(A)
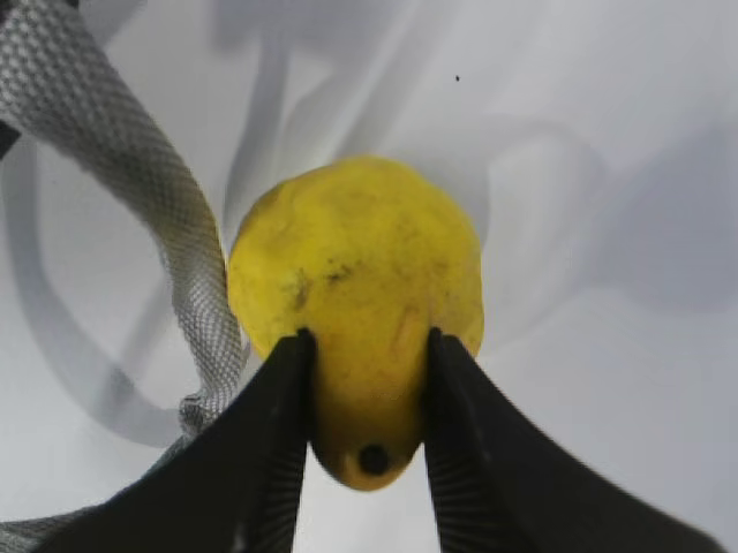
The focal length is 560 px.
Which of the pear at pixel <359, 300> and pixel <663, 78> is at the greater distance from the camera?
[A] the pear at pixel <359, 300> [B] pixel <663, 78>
B
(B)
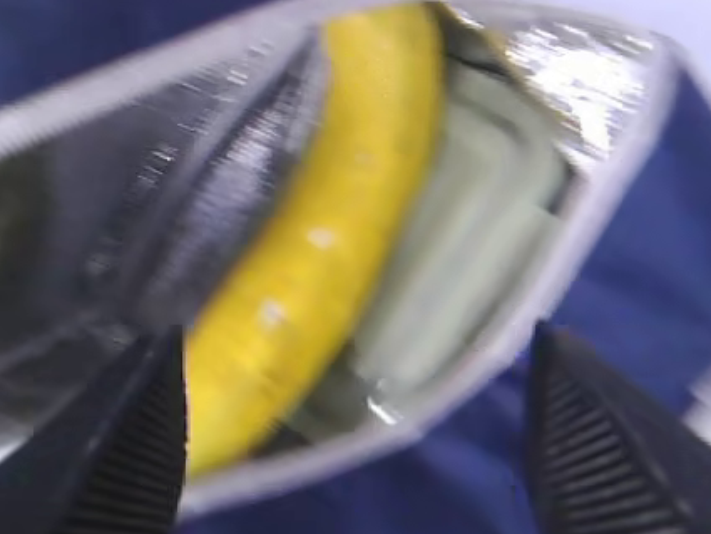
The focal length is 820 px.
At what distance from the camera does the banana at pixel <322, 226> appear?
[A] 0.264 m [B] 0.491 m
A
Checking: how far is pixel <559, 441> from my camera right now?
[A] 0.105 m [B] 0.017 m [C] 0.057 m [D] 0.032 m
A
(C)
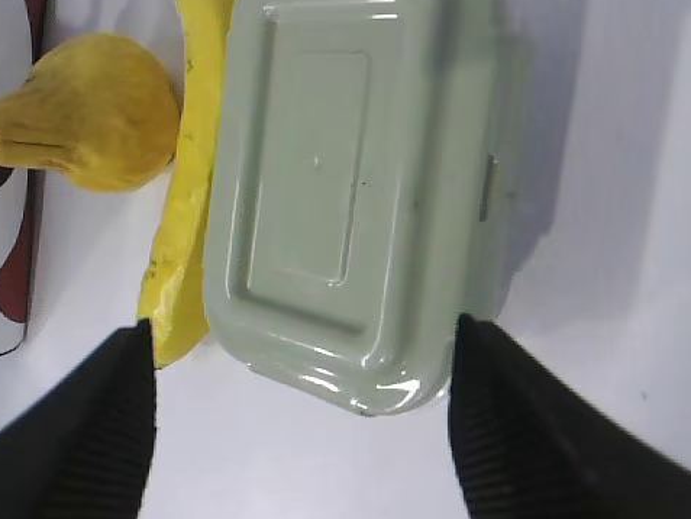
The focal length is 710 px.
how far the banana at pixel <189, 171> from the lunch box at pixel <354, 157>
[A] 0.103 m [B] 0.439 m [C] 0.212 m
A
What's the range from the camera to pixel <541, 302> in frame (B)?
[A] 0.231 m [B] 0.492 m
A
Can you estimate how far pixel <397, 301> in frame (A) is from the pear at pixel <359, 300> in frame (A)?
0.008 m
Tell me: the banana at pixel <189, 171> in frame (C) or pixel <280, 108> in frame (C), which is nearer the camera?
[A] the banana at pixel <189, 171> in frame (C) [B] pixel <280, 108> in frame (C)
B
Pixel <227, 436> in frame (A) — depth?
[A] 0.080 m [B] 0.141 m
A
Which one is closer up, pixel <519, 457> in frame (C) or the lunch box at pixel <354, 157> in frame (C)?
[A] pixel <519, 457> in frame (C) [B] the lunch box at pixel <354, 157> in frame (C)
A
